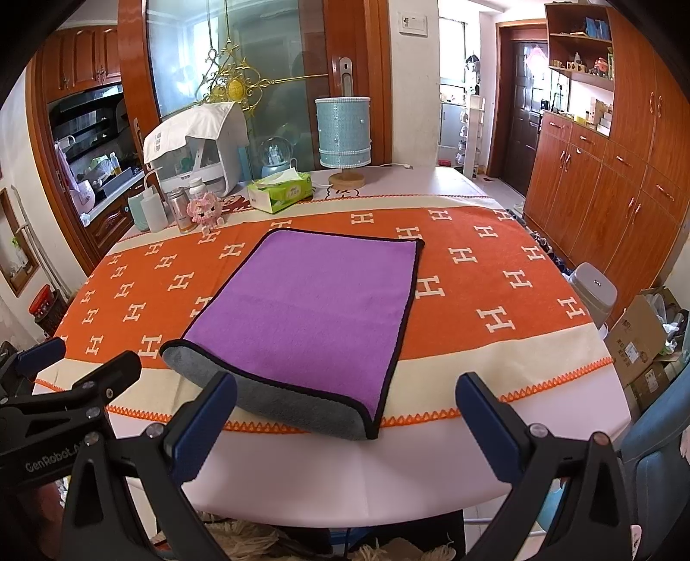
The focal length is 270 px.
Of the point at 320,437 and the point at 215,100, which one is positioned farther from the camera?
the point at 215,100

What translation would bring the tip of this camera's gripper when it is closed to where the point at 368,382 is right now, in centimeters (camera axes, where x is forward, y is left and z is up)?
(14.9, -2.4, -5.7)

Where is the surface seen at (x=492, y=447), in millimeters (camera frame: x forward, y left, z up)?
(75, -54, -56)

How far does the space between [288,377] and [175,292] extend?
0.29 metres

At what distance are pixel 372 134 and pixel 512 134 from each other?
2.85 m

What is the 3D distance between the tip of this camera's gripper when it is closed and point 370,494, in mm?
165

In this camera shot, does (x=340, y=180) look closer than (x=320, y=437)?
No

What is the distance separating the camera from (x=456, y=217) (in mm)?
532

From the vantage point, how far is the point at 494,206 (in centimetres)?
57.4

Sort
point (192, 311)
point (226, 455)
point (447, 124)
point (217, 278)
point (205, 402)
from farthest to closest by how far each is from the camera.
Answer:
1. point (447, 124)
2. point (217, 278)
3. point (192, 311)
4. point (226, 455)
5. point (205, 402)

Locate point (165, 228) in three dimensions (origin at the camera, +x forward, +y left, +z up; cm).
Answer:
(60.6, 51.1, 19.3)

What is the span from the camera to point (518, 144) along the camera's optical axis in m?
2.22

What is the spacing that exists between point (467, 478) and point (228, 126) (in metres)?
0.91

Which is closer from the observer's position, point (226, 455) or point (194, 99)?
point (226, 455)

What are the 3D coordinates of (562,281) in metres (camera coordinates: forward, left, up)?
(0.371, -0.407, 0.029)

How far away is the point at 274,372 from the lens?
29.2cm

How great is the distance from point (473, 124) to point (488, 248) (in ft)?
9.29

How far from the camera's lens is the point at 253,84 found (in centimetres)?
59.0

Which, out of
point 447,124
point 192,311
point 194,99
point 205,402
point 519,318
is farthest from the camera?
point 447,124

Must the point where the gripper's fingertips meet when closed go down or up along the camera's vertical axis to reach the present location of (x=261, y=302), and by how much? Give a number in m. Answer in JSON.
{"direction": "up", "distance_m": 0.029}

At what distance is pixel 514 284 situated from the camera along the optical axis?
37.4cm

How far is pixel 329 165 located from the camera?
1.990 ft

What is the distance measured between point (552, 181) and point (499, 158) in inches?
57.97

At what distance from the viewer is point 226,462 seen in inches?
8.58

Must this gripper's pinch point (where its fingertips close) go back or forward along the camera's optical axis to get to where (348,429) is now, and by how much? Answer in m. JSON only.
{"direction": "forward", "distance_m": 0.096}

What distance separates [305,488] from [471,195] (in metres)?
0.73

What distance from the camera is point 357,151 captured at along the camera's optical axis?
0.58 meters
